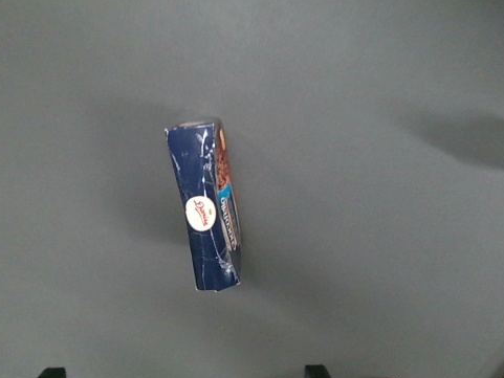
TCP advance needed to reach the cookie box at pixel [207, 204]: 18.1 cm
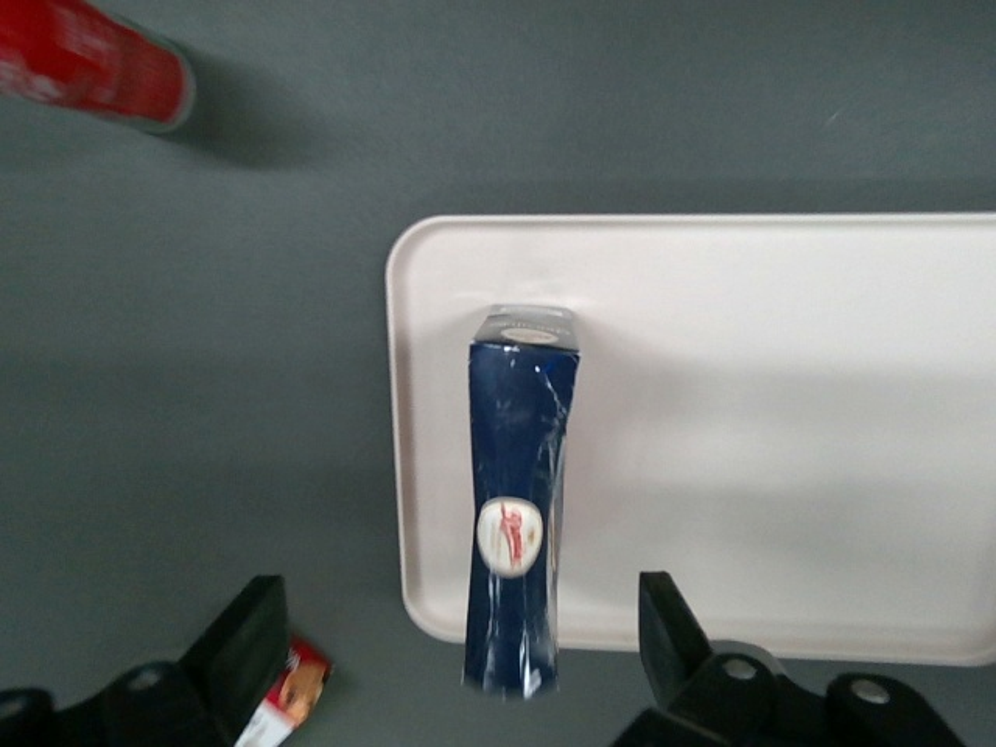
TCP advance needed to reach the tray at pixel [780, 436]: 18.7 cm
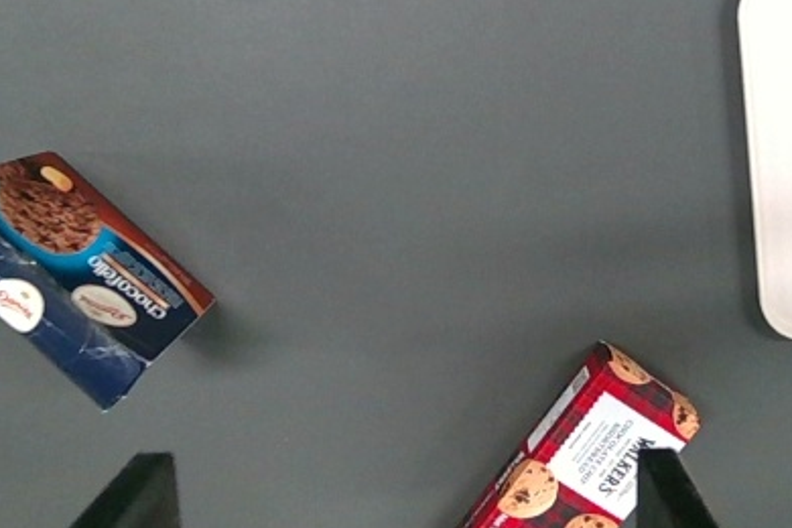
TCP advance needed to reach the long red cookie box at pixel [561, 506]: 34.5 cm
